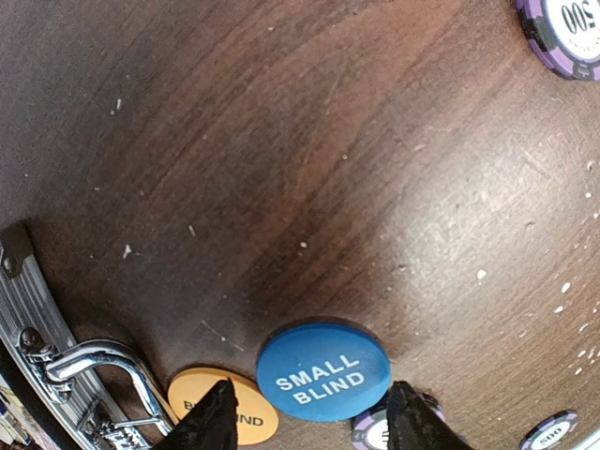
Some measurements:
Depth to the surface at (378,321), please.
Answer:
roughly 9.8 cm
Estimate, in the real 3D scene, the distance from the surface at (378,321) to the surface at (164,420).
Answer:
roughly 10.0 cm
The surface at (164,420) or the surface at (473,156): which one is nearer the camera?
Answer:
the surface at (473,156)
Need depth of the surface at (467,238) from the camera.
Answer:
roughly 8.7 cm
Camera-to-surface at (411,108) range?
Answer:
roughly 7.5 cm
